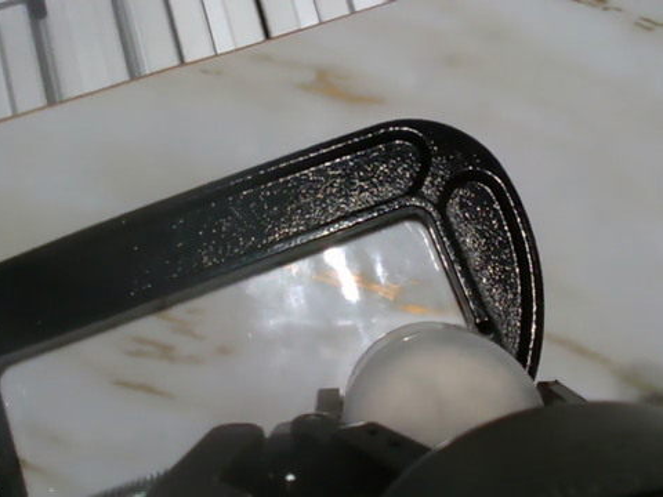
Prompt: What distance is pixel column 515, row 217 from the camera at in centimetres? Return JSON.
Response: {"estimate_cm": 28.4}

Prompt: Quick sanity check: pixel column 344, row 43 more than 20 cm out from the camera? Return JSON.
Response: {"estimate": true}

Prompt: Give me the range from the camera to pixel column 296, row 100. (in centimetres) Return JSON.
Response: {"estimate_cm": 31.4}

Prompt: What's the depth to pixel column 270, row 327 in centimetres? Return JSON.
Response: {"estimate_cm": 29.7}

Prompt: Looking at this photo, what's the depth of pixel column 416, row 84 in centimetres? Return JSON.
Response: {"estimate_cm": 31.2}

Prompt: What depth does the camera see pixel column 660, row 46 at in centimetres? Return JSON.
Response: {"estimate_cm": 30.9}

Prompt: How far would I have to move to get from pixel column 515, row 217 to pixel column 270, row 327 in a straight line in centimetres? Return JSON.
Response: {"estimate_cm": 12.5}

